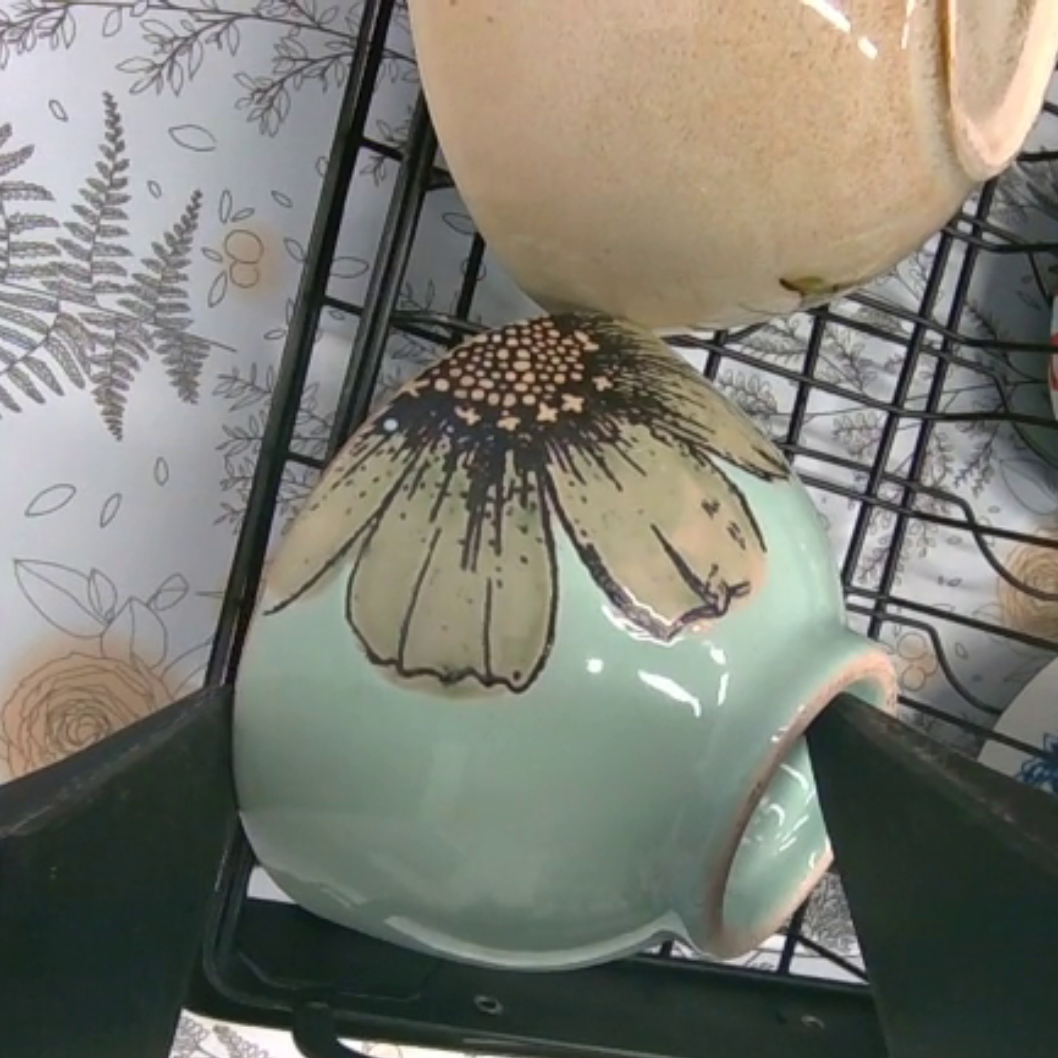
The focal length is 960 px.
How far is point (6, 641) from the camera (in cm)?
22.7
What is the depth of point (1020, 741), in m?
0.26
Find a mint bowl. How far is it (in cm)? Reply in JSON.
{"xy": [507, 563], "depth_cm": 11.8}
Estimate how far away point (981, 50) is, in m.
0.14
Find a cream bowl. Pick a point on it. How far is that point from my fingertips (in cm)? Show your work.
Where the fingertips would meet: at (526, 711), depth ≈ 14.9 cm
Cream bowl: at (702, 147), depth ≈ 12.6 cm
Ahead = object depth − fingertip depth = 12.6 − 14.9 = -2.3 cm
Right of the fingertips ≈ 2.4 cm
Down from the fingertips ≈ -7.7 cm
Distance = √(ahead² + right² + down²) = √((-2.3)² + 2.4² + (-7.7)²) = 8.4 cm
